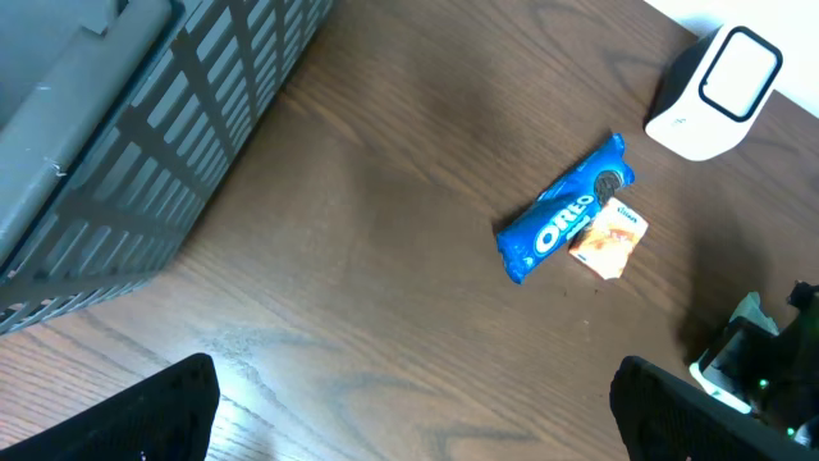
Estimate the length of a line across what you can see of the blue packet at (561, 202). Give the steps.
Actual size ≈ 5.4 cm
Edge pixels: (549, 188), (583, 227)
Size in pixels = √((583 − 549)² + (227 − 188)²) = 52 px
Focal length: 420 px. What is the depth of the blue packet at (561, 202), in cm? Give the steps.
Distance = focal length × actual size / size in pixels = 420 × 5.4 / 52 = 43.6 cm
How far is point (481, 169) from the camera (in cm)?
43.4
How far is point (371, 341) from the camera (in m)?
0.39
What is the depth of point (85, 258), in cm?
18.8
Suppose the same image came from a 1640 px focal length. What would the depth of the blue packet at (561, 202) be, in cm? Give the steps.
Distance = focal length × actual size / size in pixels = 1640 × 5.4 / 52 = 170.3 cm
